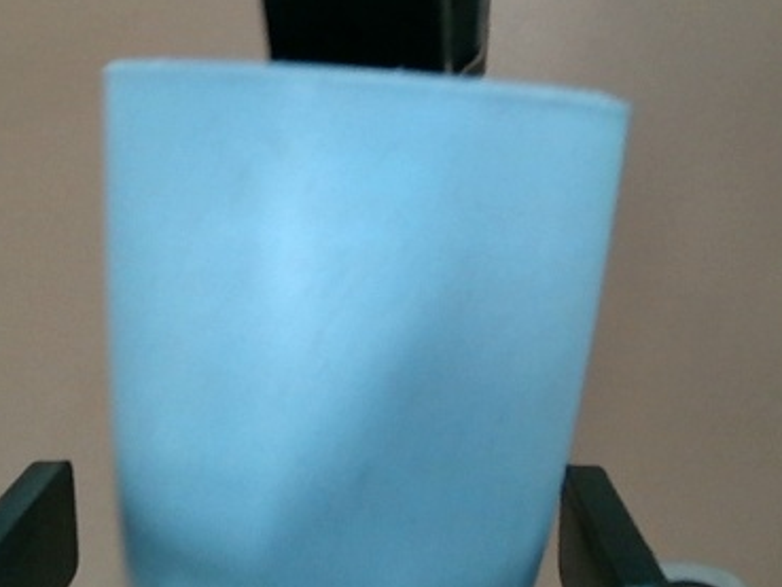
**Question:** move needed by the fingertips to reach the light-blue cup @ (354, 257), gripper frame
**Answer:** Right: 0.009 m, up: 0.060 m and back: 0.050 m

